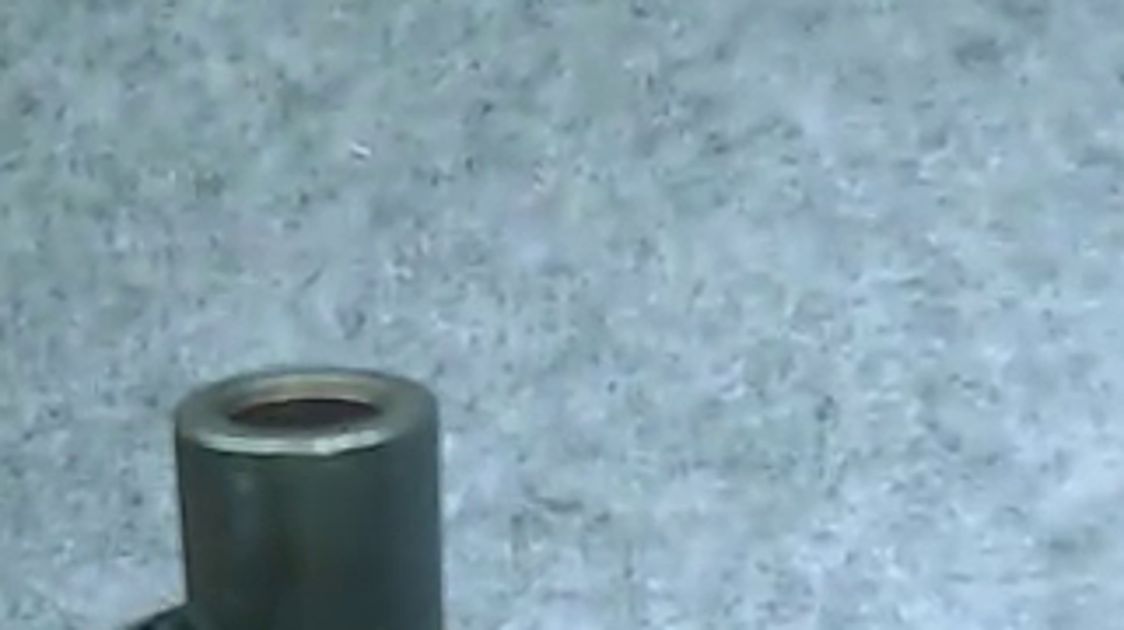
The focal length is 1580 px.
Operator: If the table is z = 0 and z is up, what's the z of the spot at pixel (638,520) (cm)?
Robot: 0.0 centimetres.
